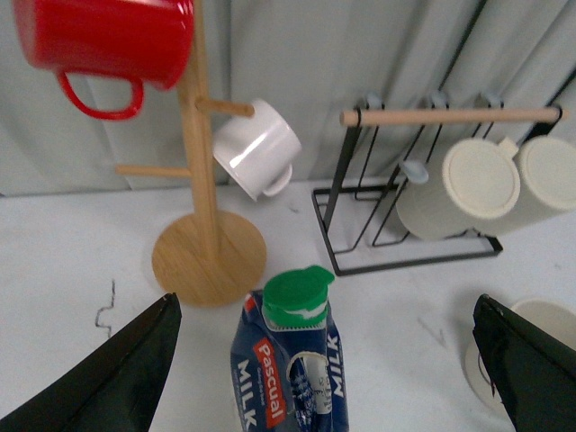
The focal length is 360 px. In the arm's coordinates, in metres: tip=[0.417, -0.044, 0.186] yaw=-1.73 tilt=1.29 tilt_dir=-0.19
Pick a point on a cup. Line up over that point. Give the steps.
Cup: at (137, 42)
Going straight down, the gripper lands at: (290, 382)
Offset right in the image ≈ -0.088 m
Offset up in the image ≈ 0.133 m
Image right, in the arm's axes = (cos(yaw), sin(yaw)) = (cos(-1.73), sin(-1.73)) = (-0.159, -0.987)
Image up, in the arm's axes = (-sin(yaw), cos(yaw)) = (0.987, -0.159)
Move = offset right × image right + offset up × image up = -0.088 × (-0.159, -0.987) + 0.133 × (0.987, -0.159) = (0.145, 0.066) m
Goal = tip + move = (0.417, -0.044) + (0.145, 0.066) = (0.562, 0.022) m
Length of the move = √(0.145² + 0.066²) = 0.159 m
Lined up to begin with (within 0.02 m)? 0.159 ≥ 0.02, so no
